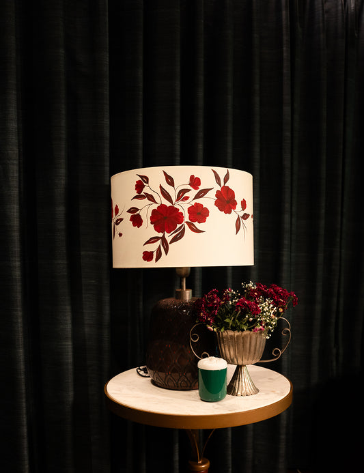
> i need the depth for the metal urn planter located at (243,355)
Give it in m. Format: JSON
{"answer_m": 1.50}
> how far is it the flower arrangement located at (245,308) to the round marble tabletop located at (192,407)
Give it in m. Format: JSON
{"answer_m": 0.27}
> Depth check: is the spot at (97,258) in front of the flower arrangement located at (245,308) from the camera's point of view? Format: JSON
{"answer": false}
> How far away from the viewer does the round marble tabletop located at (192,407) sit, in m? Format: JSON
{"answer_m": 1.44}
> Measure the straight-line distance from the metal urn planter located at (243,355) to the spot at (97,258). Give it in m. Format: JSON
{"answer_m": 0.56}
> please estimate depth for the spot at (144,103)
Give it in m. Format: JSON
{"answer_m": 1.90}
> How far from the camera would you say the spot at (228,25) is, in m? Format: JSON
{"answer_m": 1.91}
